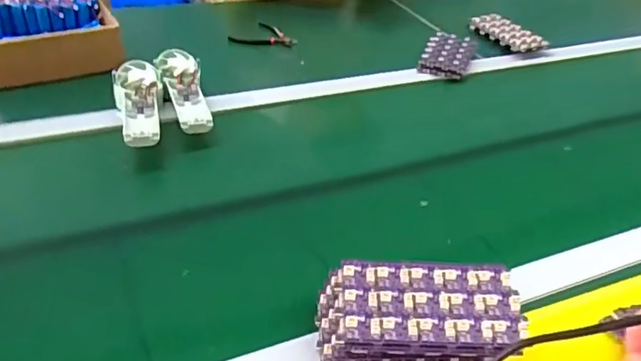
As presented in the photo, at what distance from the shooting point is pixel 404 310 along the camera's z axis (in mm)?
438

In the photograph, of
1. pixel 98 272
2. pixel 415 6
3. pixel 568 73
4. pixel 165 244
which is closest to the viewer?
pixel 165 244

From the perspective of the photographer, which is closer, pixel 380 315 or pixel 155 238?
pixel 380 315

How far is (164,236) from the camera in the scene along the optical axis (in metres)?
0.555

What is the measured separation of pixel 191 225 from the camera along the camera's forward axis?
22.44 inches

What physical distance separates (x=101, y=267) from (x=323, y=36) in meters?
0.672

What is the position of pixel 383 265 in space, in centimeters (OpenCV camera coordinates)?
(5.4, 7.3, 47.4)

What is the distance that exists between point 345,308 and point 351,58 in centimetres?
80.1

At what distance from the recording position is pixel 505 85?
111.1 cm

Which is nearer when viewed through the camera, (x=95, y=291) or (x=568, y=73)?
(x=95, y=291)

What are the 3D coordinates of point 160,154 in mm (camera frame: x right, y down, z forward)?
(-212, -35, 731)

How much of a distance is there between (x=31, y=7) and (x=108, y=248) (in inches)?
17.33

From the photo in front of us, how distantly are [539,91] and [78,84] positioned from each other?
3.035 feet

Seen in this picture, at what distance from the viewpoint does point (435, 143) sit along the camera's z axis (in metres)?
1.111

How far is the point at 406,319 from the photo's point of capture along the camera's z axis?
1.415 feet

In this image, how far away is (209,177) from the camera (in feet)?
2.639

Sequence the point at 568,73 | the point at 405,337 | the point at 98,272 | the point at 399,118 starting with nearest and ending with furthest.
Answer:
the point at 405,337
the point at 98,272
the point at 399,118
the point at 568,73

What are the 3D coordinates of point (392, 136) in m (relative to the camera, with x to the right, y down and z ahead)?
(0.145, -0.088, 1.106)

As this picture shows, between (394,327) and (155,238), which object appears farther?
(155,238)

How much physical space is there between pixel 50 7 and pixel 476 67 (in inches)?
27.61

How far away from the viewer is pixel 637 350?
424mm

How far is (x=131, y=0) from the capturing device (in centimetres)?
253.1

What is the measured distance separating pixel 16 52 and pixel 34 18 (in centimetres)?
13.3
